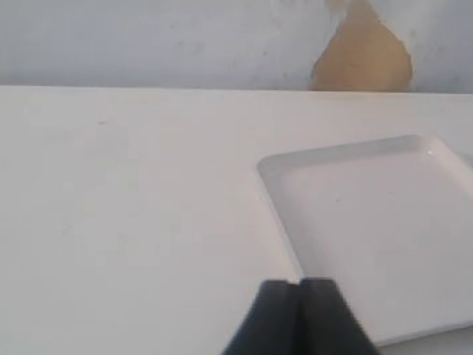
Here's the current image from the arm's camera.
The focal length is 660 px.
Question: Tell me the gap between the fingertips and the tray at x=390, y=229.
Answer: About 40.2 cm

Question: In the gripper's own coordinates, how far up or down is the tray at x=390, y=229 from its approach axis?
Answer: 17.3 cm down

